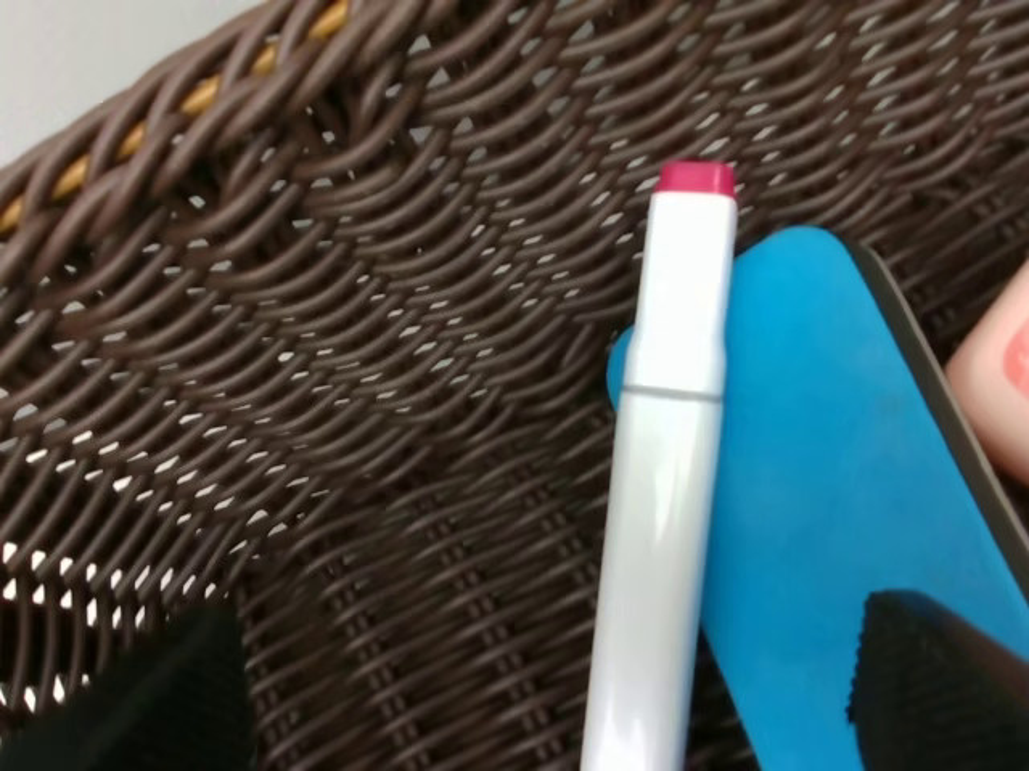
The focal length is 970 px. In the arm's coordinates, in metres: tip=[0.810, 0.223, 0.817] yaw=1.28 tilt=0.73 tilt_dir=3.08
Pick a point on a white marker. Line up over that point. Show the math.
White marker: pixel (668, 484)
Spot straight below the gripper: (581, 638)
Offset right in the image ≈ 0.015 m
Offset up in the image ≈ 0.022 m
Image right, in the arm's axes = (cos(yaw), sin(yaw)) = (cos(1.28), sin(1.28)) = (0.287, 0.958)
Image up, in the arm's axes = (-sin(yaw), cos(yaw)) = (-0.958, 0.287)
Move = offset right × image right + offset up × image up = 0.015 × (0.287, 0.958) + 0.022 × (-0.958, 0.287) = (-0.017, 0.021) m
Goal = tip + move = (0.810, 0.223) + (-0.017, 0.021) = (0.793, 0.244) m
Length of the move = √((-0.017)² + 0.021²) = 0.027 m
Already lined up (within 0.02 m)? 0.027 ≥ 0.02, so no
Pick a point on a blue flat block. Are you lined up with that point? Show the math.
Blue flat block: pixel (820, 484)
Spot straight below the gripper: (581, 638)
Offset right in the image ≈ 0.037 m
Offset up in the image ≈ 0.022 m
Image right, in the arm's axes = (cos(yaw), sin(yaw)) = (cos(1.28), sin(1.28)) = (0.287, 0.958)
Image up, in the arm's axes = (-sin(yaw), cos(yaw)) = (-0.958, 0.287)
Move = offset right × image right + offset up × image up = 0.037 × (0.287, 0.958) + 0.022 × (-0.958, 0.287) = (-0.010, 0.042) m
Goal = tip + move = (0.810, 0.223) + (-0.010, 0.042) = (0.800, 0.265) m
Length of the move = √((-0.010)² + 0.042²) = 0.043 m
Lined up (within 0.02 m)? 0.043 ≥ 0.02, so no
